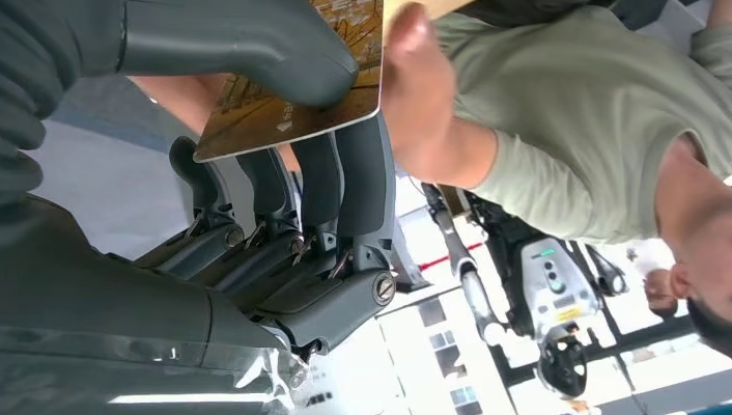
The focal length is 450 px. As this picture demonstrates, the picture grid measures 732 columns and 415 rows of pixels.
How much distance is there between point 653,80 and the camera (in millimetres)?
666

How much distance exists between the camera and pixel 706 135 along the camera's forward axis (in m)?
0.66

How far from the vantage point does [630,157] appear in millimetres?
658

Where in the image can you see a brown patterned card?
[265, 119]

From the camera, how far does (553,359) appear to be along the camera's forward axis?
6.024 ft

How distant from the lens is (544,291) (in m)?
1.76

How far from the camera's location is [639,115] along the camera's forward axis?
2.171 ft
